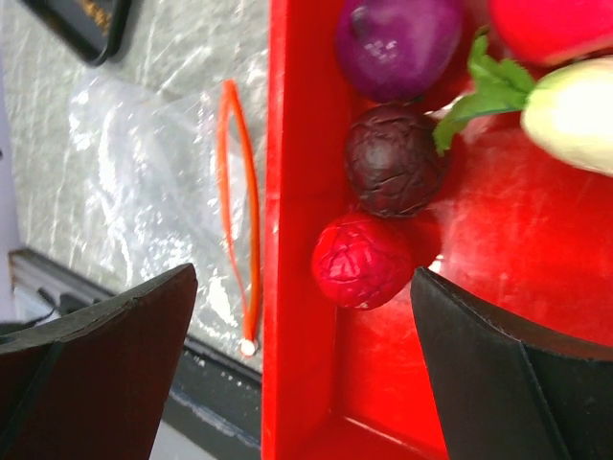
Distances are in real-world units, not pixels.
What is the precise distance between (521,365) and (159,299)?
99 mm

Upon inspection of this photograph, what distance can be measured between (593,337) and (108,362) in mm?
256

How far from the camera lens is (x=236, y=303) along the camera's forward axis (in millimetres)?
391

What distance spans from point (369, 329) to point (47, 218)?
560mm

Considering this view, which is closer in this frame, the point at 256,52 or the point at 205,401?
the point at 256,52

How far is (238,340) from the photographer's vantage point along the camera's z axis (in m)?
0.400

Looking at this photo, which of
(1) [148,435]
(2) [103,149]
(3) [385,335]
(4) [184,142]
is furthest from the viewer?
(2) [103,149]

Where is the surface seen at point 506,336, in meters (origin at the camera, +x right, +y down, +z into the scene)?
(0.041, 0.023, 0.079)

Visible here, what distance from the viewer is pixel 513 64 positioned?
0.181 meters

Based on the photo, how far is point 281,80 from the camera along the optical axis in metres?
0.224

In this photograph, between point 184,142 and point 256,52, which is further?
point 184,142

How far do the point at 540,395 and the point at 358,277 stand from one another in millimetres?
166

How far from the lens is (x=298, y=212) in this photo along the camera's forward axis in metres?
0.254

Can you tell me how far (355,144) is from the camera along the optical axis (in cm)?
22.1

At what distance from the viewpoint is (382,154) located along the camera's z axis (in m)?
0.210

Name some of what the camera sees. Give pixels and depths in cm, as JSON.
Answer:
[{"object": "red fruit", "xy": [362, 262], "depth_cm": 22.6}]

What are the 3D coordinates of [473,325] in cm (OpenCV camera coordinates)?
(3.8, 2.3, 8.9)

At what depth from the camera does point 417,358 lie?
11.26 inches
